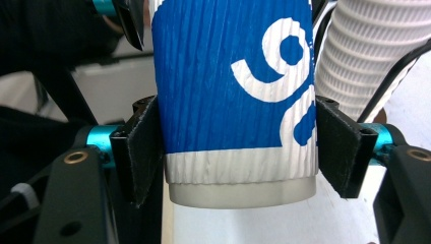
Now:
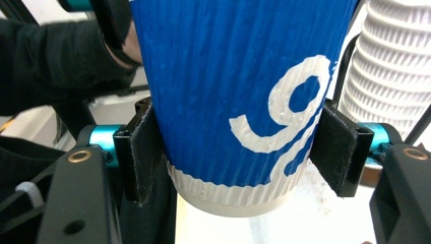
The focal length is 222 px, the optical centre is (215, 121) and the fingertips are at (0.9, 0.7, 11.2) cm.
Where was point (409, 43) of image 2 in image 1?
[380, 16]
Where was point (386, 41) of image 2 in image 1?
[360, 14]
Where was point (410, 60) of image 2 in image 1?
[379, 33]
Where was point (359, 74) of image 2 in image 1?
[334, 46]
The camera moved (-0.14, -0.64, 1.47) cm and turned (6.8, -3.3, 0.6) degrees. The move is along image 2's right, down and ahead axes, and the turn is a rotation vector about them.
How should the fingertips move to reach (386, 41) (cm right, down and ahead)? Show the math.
Match in image 1: (360, 14)
Lens distortion: small
Without the rotation = (360, 14) rotated by (-6.8, 3.3, -0.6) degrees = (370, 40)
Disparity in x = 370 − 386 = -16 px
Pixels from centre = 370 − 215 = 155 px
Depth = (focal length × move right − pixels from centre × move ahead) / disparity = (222 × (-0.14) − 155 × 1.47) / (-16) = (-31.08 − 227.85) / (-16) = -258.93 / (-16) = 16.2 cm
Right of the camera ≈ 12.7 cm
Down from the camera ≈ -5.9 cm
From the fingertips = (right, down, depth) − fingertips = (12.7, -5.9, 16.2) − (0.9, 0.7, 11.2) = (11.8, -6.6, 5.0) cm
Between the fingers? no
